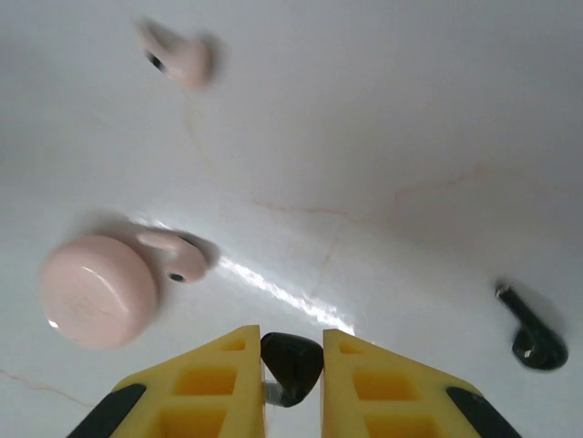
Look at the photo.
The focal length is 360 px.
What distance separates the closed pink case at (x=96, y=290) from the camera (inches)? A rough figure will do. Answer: It's about 5in away.
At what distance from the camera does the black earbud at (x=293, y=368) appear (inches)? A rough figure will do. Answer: Roughly 3in.
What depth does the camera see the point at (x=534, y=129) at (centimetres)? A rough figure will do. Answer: Estimated at 12cm.
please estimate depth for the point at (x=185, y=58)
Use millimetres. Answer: I'd estimate 121mm.
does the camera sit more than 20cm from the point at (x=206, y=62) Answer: nope
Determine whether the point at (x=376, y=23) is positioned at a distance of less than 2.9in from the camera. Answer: nope
